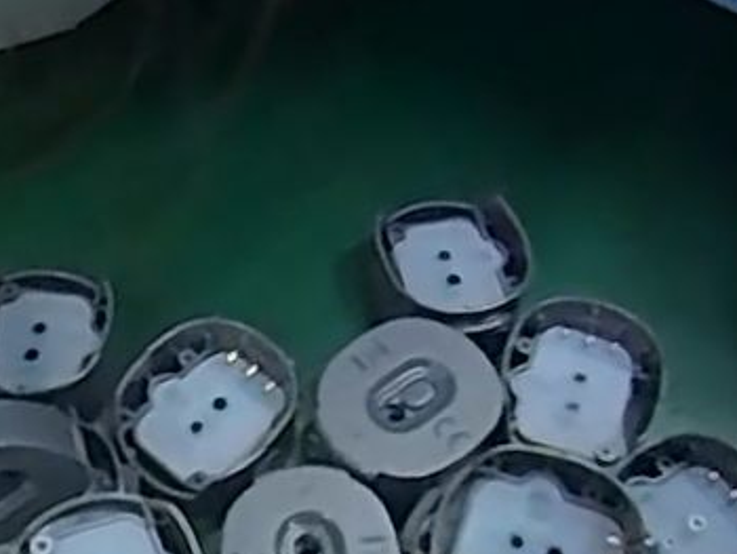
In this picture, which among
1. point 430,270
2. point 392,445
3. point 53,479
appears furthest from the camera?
point 430,270

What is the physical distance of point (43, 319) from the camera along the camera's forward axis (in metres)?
0.198

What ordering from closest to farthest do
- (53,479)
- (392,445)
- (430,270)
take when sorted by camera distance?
(53,479), (392,445), (430,270)

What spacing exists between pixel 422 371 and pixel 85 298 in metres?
0.056

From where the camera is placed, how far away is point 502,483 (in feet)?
0.565

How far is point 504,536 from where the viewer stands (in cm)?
17.1

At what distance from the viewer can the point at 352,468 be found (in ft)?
0.589

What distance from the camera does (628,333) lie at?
0.200 m

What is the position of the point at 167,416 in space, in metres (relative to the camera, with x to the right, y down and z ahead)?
(-0.031, 0.021, 0.190)

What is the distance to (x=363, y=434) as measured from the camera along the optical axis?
0.601 feet

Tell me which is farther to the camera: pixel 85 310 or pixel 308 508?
pixel 85 310

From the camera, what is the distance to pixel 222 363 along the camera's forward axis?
0.196m

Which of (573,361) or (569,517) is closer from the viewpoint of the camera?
(569,517)

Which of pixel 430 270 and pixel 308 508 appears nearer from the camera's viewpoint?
pixel 308 508

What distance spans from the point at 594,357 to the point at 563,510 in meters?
0.037

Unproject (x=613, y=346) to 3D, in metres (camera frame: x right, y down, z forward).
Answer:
(0.039, 0.011, 0.202)

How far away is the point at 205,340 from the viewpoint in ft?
0.642

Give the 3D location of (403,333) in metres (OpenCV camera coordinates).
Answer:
(0.005, 0.009, 0.193)

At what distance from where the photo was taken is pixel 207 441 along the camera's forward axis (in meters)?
0.188

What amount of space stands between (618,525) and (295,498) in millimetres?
45

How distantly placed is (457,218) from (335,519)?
0.206 ft

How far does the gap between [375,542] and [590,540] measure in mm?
29
